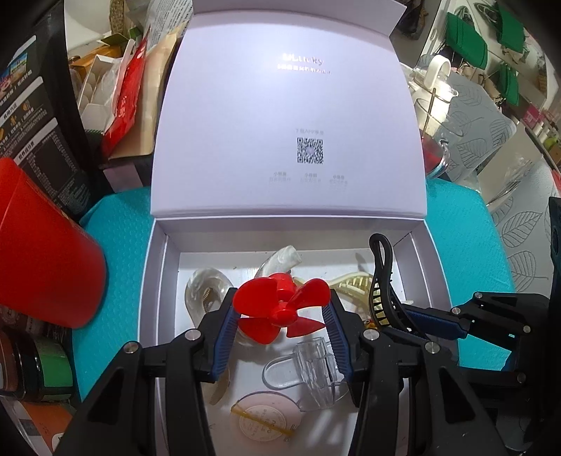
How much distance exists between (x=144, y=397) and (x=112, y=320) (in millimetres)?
145

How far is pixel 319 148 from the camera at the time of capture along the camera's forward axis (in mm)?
141

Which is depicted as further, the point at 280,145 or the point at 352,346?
the point at 280,145

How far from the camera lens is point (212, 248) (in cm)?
17.3

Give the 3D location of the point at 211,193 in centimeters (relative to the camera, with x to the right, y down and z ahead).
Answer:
(-4.4, -2.8, 13.4)

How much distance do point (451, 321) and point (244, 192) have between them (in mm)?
161

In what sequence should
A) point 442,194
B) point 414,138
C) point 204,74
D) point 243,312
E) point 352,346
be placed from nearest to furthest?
1. point 352,346
2. point 243,312
3. point 204,74
4. point 414,138
5. point 442,194

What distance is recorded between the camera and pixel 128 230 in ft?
0.59

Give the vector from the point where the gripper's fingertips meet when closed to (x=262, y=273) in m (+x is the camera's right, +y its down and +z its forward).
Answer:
(-0.011, -0.010, 0.015)

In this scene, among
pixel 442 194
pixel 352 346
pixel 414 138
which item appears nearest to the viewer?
pixel 352 346

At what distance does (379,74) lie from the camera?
0.14m

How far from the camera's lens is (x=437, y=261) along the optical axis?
0.14m

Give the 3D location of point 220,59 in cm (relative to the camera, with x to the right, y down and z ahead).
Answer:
(-4.8, -14.5, 12.6)

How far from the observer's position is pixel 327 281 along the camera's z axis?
0.17 m

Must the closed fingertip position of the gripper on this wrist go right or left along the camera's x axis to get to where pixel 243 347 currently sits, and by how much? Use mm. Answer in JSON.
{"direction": "left", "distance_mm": 28}

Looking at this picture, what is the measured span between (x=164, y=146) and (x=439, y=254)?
30.2 cm

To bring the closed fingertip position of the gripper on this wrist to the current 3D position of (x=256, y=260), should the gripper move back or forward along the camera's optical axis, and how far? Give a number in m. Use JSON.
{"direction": "forward", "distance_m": 0.052}

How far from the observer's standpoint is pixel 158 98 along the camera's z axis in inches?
5.57

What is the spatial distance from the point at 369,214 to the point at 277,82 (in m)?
0.12

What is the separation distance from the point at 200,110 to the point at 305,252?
145mm

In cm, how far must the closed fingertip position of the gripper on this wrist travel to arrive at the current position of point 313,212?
5.9

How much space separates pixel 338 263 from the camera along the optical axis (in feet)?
0.62

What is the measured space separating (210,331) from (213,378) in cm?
2.1

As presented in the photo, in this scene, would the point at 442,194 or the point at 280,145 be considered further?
the point at 442,194

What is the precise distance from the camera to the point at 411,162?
153 millimetres

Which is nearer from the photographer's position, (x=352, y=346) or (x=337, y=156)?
(x=352, y=346)

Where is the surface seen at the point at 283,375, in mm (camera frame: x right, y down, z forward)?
(3, 107, 143)
